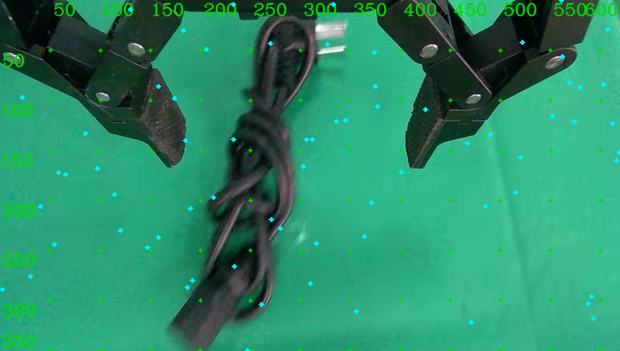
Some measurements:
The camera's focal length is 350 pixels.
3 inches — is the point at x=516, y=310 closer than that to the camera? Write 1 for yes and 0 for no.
0
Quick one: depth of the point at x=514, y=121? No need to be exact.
Looks like 9 inches.
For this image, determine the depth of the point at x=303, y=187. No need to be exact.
That's 9 inches.
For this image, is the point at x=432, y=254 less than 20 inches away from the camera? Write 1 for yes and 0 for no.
1
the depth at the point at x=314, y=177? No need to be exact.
About 9 inches from the camera.
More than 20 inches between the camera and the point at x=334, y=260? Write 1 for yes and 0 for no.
0
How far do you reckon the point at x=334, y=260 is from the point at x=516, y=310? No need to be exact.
My estimate is 5 inches.
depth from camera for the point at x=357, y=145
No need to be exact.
Roughly 9 inches from the viewpoint.
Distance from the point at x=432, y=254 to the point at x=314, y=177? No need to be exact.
Best guess: 3 inches.
